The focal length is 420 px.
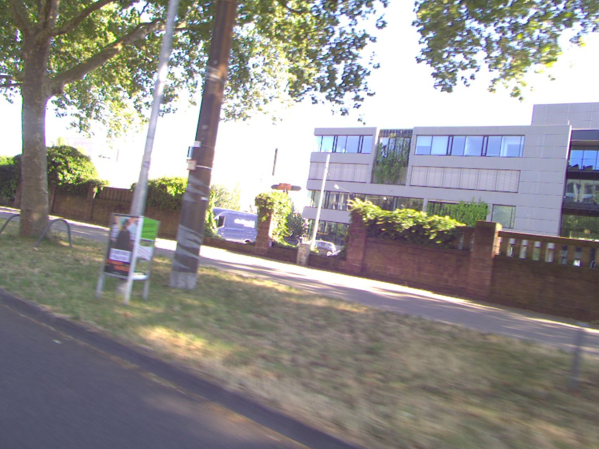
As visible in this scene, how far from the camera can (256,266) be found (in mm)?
14956

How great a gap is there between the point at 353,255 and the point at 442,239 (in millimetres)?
3502

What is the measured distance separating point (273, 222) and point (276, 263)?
8.68 ft

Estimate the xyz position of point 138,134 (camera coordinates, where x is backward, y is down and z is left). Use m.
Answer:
(-28.34, -5.59, 10.29)

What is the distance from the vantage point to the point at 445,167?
4884 cm

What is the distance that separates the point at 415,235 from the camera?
594 inches

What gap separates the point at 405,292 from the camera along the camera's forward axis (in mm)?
12997

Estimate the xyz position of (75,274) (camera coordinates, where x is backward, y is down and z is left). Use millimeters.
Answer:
(-8124, 878, 4082)

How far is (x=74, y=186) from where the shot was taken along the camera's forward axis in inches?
1131

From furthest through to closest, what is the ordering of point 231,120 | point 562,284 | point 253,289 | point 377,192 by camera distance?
1. point 377,192
2. point 231,120
3. point 562,284
4. point 253,289

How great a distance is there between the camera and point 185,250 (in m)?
8.51

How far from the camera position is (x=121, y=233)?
6.41m

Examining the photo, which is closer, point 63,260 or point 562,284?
point 63,260

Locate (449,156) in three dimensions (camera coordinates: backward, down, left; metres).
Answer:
(-48.66, -7.73, -17.66)

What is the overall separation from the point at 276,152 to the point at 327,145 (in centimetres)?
4084

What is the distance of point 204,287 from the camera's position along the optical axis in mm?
8938

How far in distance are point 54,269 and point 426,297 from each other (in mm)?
9466

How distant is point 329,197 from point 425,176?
13.6 metres

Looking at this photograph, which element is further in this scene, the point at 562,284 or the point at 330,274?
the point at 330,274

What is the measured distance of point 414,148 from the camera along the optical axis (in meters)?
51.5

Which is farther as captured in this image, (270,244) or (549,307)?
(270,244)

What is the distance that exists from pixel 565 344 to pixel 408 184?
44729mm

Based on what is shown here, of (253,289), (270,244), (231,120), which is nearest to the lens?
(253,289)
